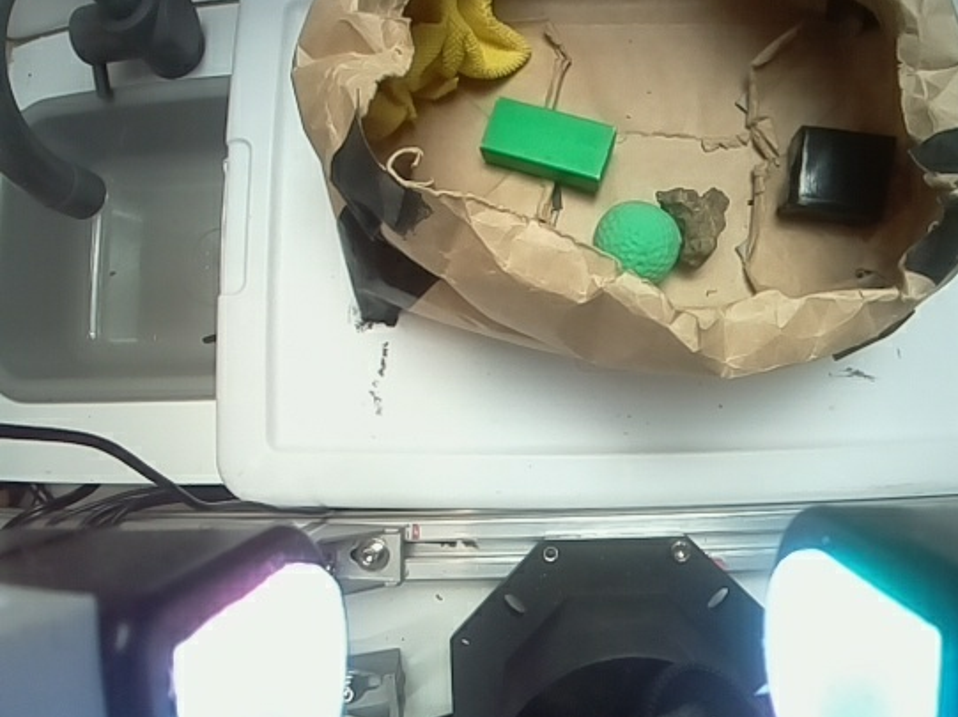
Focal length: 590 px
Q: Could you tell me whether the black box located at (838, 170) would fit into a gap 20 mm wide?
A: No.
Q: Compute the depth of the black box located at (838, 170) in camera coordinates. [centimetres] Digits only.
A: 27.0
